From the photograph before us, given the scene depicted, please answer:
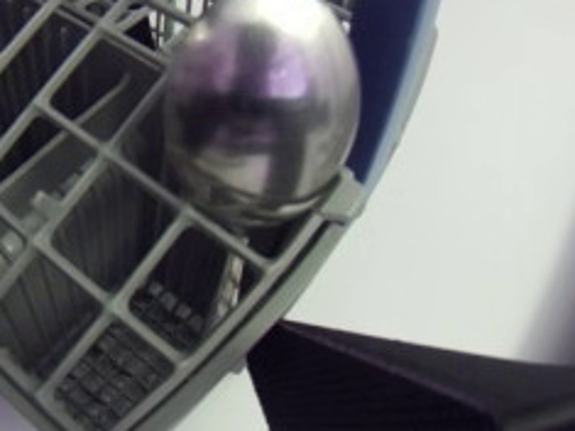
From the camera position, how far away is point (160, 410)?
90 mm

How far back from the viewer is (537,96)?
0.357 metres

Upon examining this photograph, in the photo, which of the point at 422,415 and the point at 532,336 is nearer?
the point at 422,415

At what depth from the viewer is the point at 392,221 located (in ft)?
0.887

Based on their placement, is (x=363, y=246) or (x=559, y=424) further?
(x=363, y=246)

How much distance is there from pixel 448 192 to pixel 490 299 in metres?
0.061

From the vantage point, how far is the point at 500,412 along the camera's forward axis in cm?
5.2

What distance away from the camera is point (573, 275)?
28.4cm

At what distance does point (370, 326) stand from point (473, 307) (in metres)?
0.057

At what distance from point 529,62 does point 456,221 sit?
0.580 feet

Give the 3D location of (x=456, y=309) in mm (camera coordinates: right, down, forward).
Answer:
(82, 44, 253)

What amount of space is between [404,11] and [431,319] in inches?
6.69

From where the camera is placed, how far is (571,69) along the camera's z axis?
0.391 metres

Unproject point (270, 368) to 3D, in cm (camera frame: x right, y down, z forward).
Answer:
(-0.2, 2.8, 10.2)

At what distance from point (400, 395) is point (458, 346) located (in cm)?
19.2

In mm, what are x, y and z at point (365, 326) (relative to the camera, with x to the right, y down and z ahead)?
(35, 47, 237)

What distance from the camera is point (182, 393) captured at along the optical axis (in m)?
0.092

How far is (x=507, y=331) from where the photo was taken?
0.255 m

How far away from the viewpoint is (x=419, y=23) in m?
0.108

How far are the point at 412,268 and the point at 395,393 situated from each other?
7.75 inches
